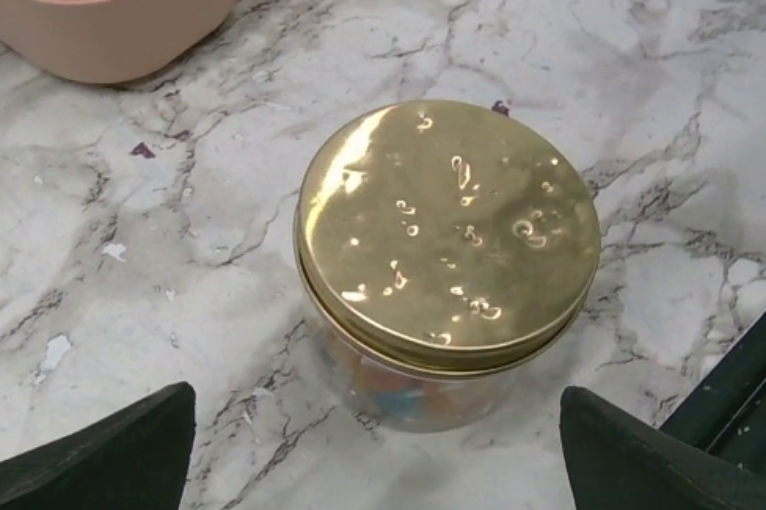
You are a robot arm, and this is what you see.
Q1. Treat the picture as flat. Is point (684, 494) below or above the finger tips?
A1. below

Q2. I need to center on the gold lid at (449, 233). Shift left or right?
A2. right

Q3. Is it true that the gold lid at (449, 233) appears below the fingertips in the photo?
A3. no

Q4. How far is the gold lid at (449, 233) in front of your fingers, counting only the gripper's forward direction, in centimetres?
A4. 4

